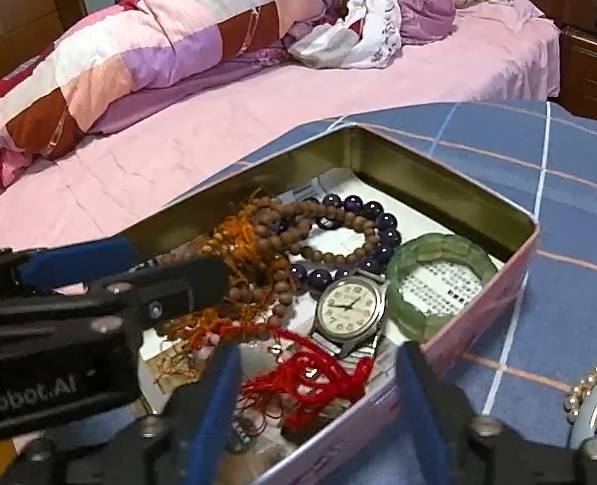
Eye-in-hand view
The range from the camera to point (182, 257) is 22.9 cm.
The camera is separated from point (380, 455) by 14.8 cm.
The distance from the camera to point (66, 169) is 71.3 cm.
